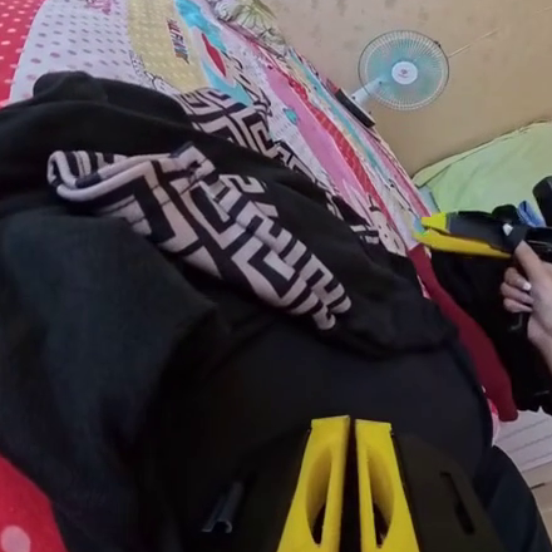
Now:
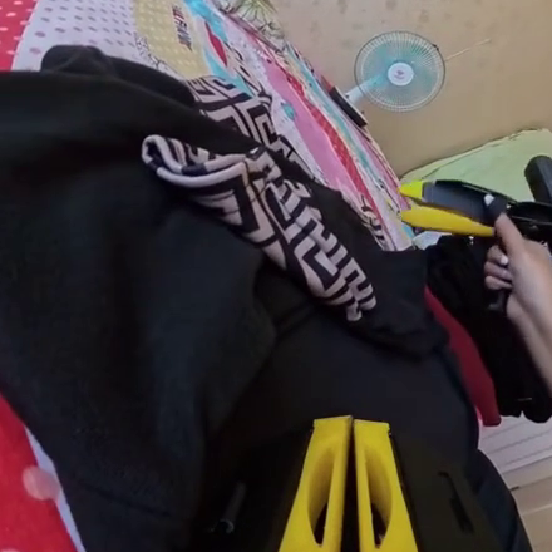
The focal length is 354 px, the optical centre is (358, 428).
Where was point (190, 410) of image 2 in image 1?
moved
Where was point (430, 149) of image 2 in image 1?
[441, 146]
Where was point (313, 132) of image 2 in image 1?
[317, 135]
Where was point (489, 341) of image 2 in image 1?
[503, 336]
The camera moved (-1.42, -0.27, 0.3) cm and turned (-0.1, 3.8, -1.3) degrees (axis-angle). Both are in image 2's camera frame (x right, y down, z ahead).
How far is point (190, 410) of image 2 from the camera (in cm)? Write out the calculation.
Same point in image 1: it moved, so can't triangulate
Depth ≈ 8.4 cm
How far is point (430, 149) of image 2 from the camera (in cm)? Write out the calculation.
Same point in image 1: (441, 146)
Lens distortion: too large to triangulate
Depth ≈ 183.6 cm
